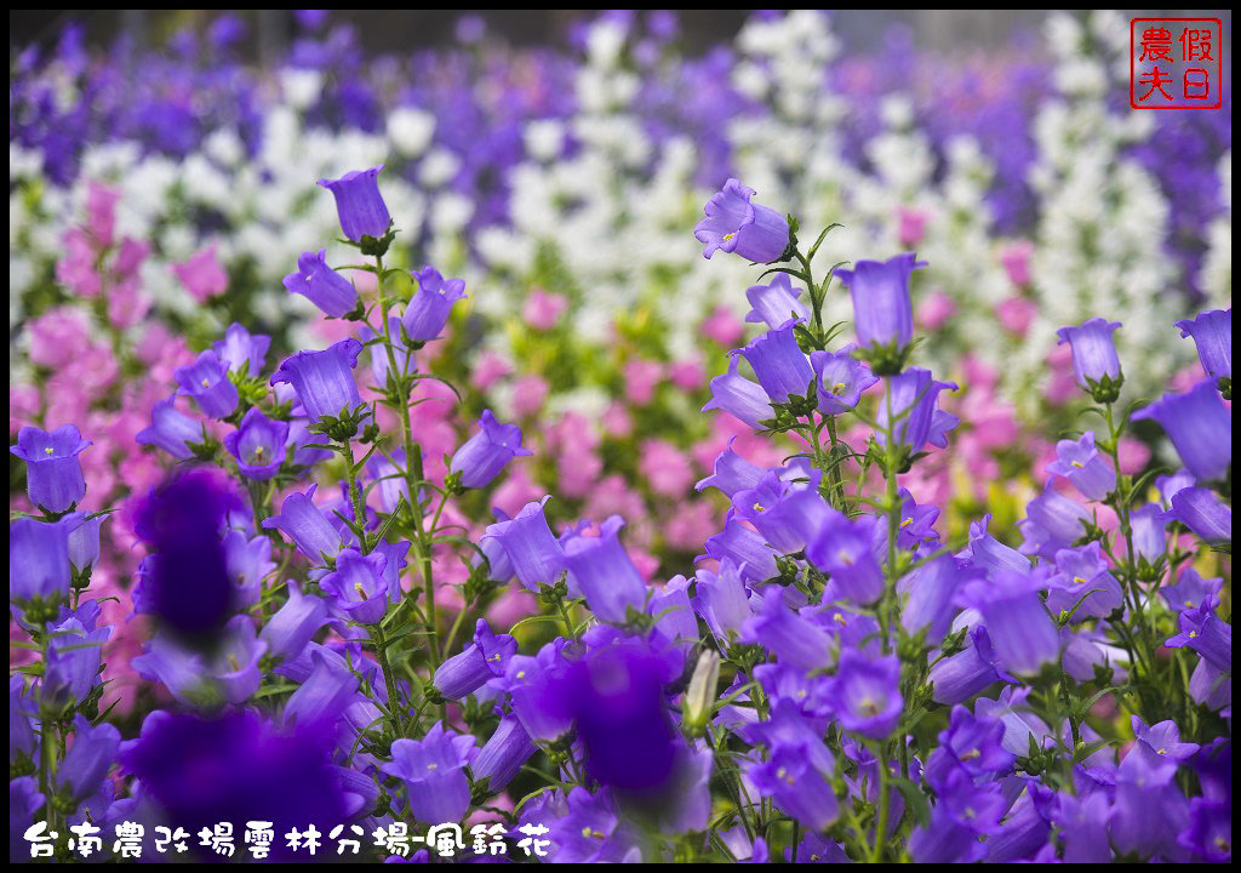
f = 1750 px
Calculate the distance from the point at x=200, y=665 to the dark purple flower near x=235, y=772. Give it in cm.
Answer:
approximately 3.2 centimeters
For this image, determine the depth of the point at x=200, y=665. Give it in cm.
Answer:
approximately 44.3 centimeters
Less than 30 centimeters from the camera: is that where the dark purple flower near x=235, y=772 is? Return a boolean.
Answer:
false
